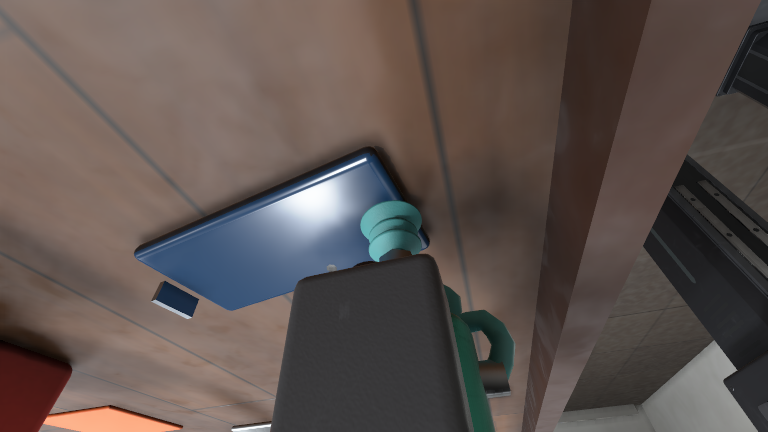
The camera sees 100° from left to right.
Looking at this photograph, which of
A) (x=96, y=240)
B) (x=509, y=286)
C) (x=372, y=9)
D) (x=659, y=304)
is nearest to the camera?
(x=372, y=9)

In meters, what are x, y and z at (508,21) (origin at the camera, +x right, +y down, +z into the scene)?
(0.034, -0.053, 0.087)

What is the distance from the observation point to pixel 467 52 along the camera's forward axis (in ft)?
0.304

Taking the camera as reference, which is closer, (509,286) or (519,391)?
(509,286)

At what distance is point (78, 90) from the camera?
9.6 cm

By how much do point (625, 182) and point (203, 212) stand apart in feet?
0.488

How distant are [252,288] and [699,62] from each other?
0.176 meters

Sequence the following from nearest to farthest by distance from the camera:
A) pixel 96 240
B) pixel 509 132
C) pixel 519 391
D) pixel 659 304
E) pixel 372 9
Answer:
pixel 372 9 → pixel 509 132 → pixel 96 240 → pixel 519 391 → pixel 659 304

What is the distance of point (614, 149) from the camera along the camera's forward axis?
83 millimetres

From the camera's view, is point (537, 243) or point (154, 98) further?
point (537, 243)

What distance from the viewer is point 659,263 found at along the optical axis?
472 millimetres

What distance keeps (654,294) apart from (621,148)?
7.798 feet

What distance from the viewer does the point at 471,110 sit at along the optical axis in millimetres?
106

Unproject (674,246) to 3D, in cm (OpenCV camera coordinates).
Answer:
(38.8, 4.1, 43.2)

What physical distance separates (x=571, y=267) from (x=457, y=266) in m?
0.055

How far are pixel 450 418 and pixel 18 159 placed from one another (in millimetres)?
158

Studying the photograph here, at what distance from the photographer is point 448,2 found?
84 mm

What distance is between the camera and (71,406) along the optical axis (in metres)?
0.311

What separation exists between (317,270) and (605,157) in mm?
120

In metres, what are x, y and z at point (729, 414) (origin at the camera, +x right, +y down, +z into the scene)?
(2.602, 1.495, 2.438)

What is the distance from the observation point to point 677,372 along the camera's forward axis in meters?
2.952

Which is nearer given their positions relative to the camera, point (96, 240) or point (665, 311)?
point (96, 240)

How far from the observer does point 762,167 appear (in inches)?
47.20
